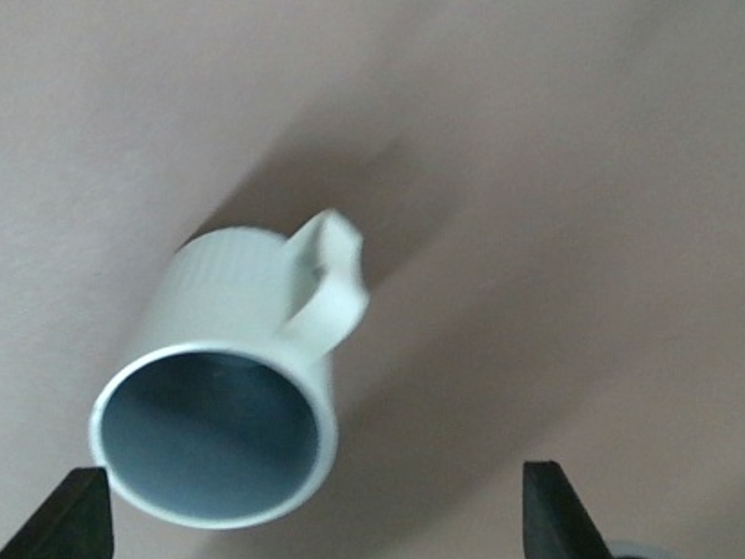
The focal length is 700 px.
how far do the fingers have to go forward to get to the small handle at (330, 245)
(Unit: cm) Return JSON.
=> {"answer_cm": 11.4}
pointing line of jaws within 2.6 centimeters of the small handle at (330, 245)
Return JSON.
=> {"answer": false}
